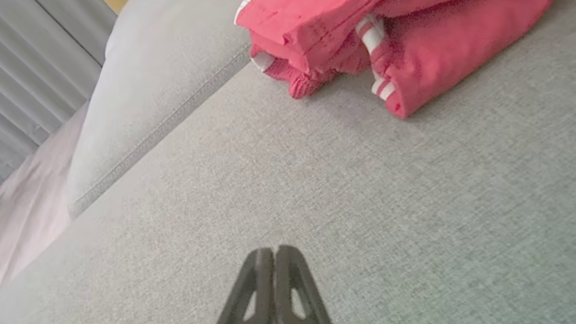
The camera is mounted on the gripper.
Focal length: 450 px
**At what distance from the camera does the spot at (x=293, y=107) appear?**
30.7 cm

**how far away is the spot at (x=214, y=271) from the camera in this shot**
23.3 cm

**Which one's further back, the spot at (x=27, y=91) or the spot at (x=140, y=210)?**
the spot at (x=27, y=91)

